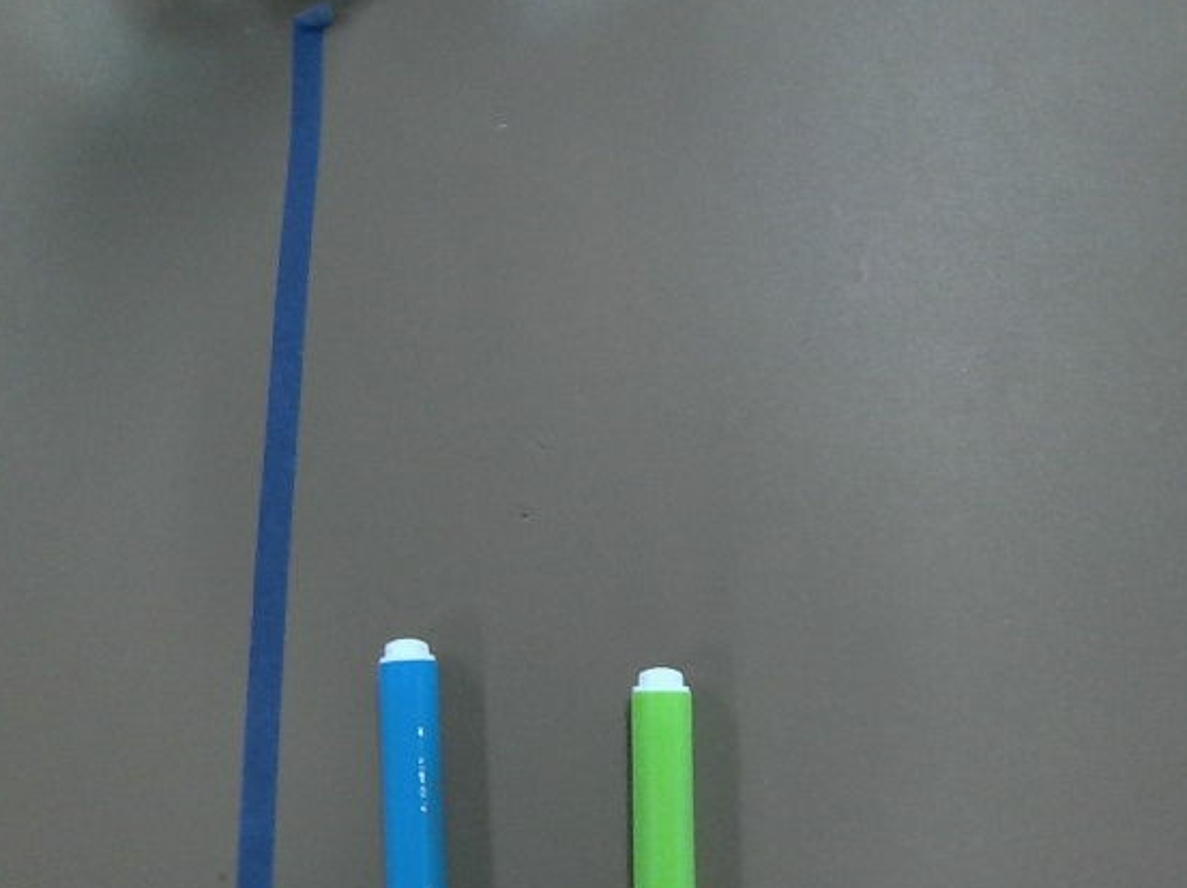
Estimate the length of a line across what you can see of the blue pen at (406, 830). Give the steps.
True size ≈ 1.5 cm
Opposite edges: (385, 831), (443, 829)
Size in pixels = √((443 - 385)² + (831 - 829)²) = 58 px
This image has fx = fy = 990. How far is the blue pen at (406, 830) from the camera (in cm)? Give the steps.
Depth = focal length · true size / size in pixels = 990 · 1.5 / 58 = 25.6 cm
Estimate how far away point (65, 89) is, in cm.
33.1
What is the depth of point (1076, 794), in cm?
25.1
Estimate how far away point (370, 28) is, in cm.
32.6
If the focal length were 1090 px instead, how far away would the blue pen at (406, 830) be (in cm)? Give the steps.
Depth = focal length · true size / size in pixels = 1090 · 1.5 / 58 = 28.2 cm
